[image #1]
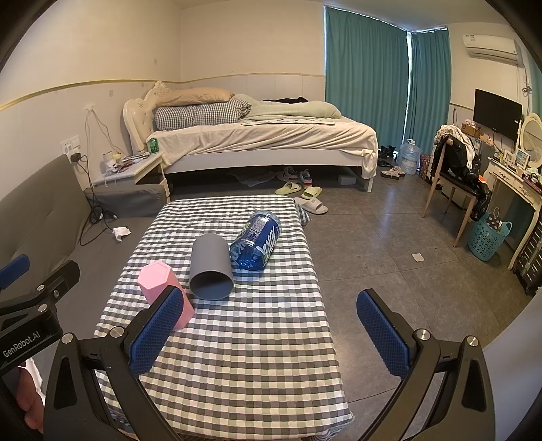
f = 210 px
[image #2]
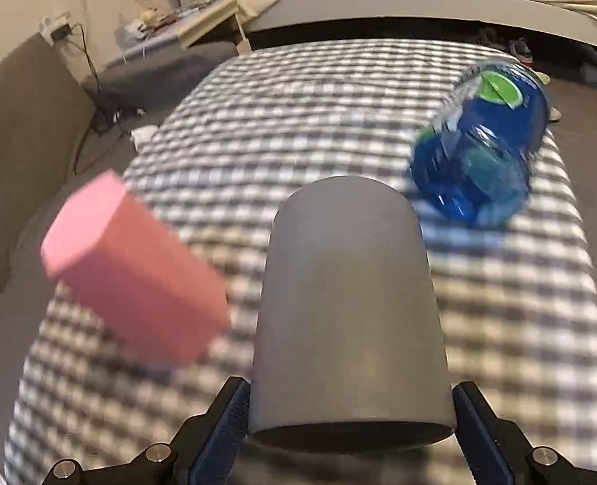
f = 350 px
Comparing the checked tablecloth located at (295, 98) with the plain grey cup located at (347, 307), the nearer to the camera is the plain grey cup.
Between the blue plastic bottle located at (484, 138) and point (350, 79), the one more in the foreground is the blue plastic bottle located at (484, 138).
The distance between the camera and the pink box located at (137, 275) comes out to 13.7cm.
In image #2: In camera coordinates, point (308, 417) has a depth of 8.3cm.
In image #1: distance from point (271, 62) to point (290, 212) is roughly 299.4cm
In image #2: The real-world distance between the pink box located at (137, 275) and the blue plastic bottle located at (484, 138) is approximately 17.0cm.
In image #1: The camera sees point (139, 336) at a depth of 6.4cm.
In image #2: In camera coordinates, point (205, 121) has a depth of 34.8cm.
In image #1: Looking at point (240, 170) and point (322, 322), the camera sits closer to point (322, 322).
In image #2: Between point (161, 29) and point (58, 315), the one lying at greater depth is point (161, 29).
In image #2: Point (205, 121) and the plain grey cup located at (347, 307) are 31.0cm apart.
